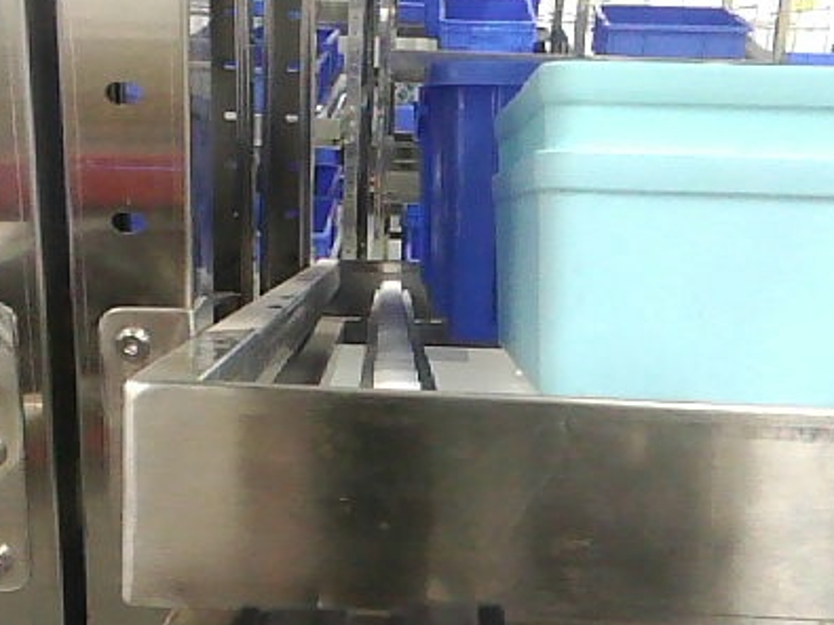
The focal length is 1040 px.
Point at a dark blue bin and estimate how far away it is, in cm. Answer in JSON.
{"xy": [465, 96], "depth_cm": 62.2}
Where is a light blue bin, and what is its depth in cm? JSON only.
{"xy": [788, 281], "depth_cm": 39.4}
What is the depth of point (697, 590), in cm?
31.3
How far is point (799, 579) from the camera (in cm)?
31.1
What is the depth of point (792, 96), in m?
0.378
